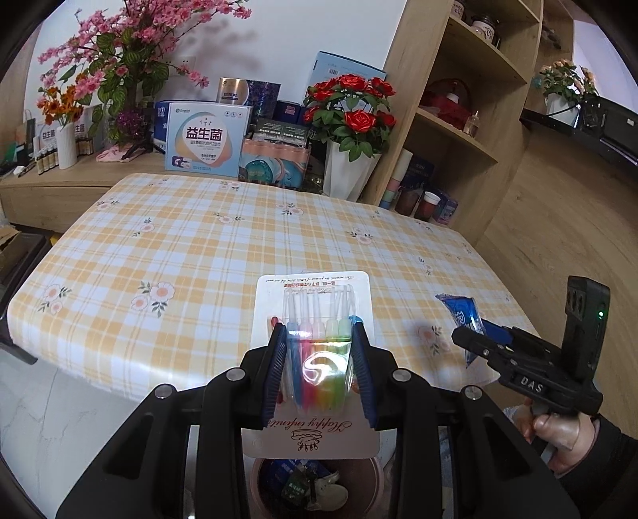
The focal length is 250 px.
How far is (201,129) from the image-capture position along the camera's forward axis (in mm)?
617

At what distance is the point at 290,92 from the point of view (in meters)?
0.80

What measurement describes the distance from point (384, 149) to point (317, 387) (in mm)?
764

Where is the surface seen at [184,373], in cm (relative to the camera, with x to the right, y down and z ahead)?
(-15.0, 12.1, 22.8)

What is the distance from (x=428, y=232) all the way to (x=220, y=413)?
80.6cm

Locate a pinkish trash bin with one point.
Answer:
[379, 475]

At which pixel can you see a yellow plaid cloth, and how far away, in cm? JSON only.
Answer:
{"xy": [191, 239], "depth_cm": 40.4}

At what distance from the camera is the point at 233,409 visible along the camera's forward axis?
6.2cm

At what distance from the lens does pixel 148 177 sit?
0.55 metres

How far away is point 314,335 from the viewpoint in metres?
0.13

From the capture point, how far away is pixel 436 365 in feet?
1.09

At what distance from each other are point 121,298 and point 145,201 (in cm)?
29.9

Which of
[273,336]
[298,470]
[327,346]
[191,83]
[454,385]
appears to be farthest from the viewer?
[191,83]

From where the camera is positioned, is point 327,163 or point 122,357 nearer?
point 122,357

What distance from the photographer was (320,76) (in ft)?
2.33

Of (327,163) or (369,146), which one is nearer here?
(369,146)

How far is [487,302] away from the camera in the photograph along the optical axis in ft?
1.72

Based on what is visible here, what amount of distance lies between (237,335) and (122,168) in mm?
820

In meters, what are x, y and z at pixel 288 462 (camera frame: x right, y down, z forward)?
(-0.069, 0.467, 0.443)

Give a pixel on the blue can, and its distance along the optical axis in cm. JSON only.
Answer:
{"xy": [458, 311], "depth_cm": 20.3}
